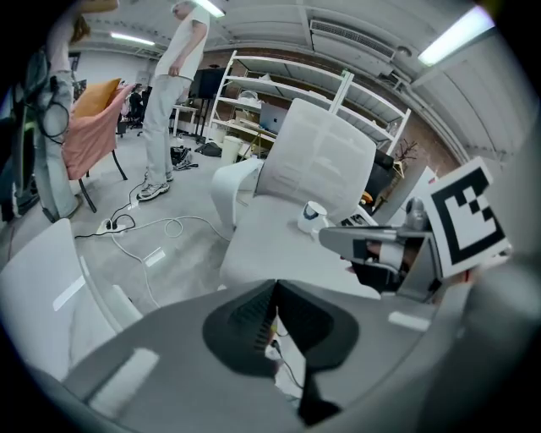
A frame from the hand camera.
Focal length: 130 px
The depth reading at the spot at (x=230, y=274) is 263 mm.
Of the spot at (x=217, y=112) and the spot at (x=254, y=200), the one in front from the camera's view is the spot at (x=254, y=200).
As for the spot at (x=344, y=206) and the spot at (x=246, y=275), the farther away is the spot at (x=344, y=206).
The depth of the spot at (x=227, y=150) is 1830 mm.
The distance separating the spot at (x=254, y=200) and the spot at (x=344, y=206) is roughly 412 mm.
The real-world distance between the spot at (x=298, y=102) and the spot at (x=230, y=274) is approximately 635 mm.
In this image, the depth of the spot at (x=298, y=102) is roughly 405 mm.
